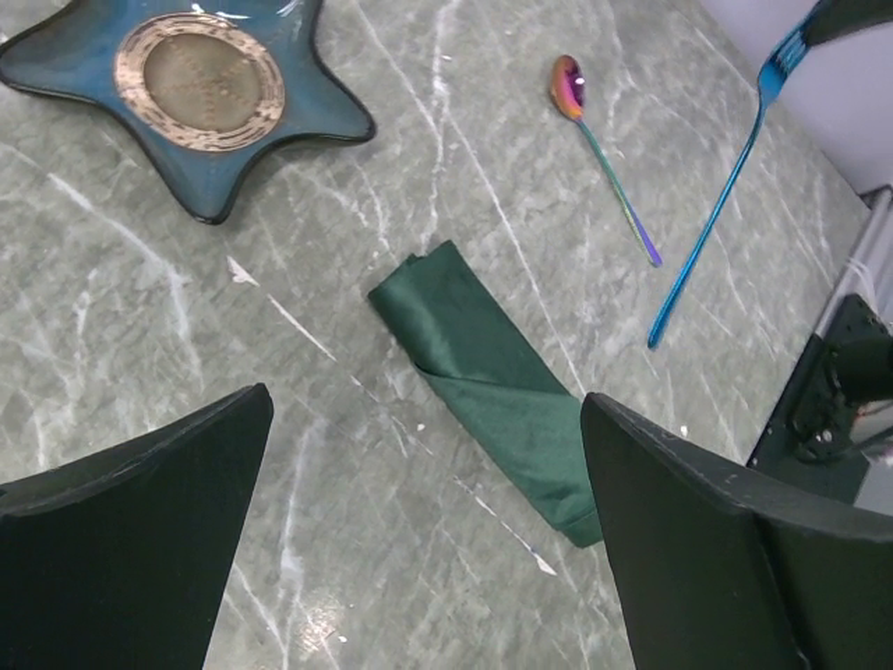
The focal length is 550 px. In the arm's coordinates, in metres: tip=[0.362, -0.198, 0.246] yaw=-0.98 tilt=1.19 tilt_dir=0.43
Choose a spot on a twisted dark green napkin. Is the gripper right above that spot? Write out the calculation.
Twisted dark green napkin: pixel (479, 363)
Where the gripper would land: (309, 455)
Gap right in the image ~ 0.111 m
Gap up in the image ~ 0.067 m
Image right, in the arm's axes = (cos(yaw), sin(yaw)) = (cos(-0.98), sin(-0.98)) = (0.557, -0.830)
Image up, in the arm's axes = (-sin(yaw), cos(yaw)) = (0.830, 0.557)
Move = gap right * image right + gap up * image up = 0.111 * (0.557, -0.830) + 0.067 * (0.830, 0.557) = (0.117, -0.055) m
New position = tip + move = (0.362, -0.198) + (0.117, -0.055) = (0.479, -0.253) m
Length of the move = sqrt(0.117**2 + (-0.055)**2) = 0.129 m
Lined up (within 0.02 m)? 0.129 >= 0.02, so no
